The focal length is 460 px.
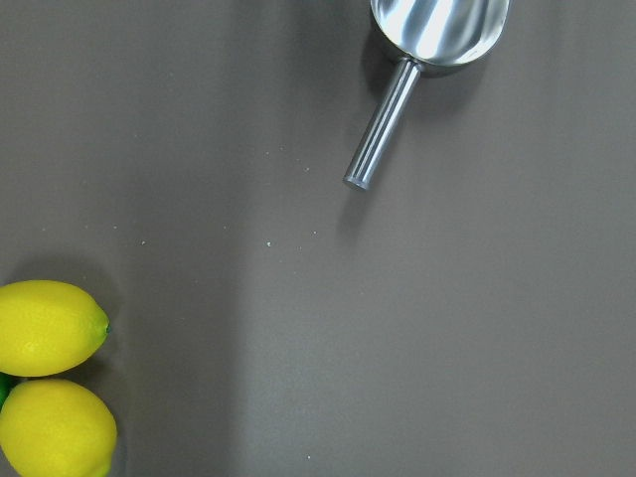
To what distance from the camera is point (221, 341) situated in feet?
1.20

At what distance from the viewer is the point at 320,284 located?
365 millimetres

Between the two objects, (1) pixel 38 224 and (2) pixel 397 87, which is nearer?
(2) pixel 397 87

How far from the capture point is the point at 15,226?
0.36 meters

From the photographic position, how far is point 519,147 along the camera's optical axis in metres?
0.36

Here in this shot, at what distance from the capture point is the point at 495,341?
0.37 meters

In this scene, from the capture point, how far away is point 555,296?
36.9 centimetres

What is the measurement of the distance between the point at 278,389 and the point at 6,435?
0.624 ft

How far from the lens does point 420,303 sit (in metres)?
0.37

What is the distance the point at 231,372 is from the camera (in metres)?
0.37

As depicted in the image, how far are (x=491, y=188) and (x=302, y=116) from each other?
15.9 cm

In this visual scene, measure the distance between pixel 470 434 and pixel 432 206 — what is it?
18.9 centimetres

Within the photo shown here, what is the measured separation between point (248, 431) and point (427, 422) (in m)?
0.14

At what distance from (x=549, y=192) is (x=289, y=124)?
0.21m

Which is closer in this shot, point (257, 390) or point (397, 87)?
point (397, 87)

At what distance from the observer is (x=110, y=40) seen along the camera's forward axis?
351mm

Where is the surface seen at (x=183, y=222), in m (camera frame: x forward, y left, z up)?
(0.360, 0.106, 0.012)

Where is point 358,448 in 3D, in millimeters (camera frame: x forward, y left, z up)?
(373, -32, -172)

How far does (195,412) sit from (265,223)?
16.3 cm

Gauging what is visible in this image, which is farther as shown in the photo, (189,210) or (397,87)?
(189,210)

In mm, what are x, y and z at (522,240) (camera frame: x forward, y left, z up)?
(366, -161, -3)
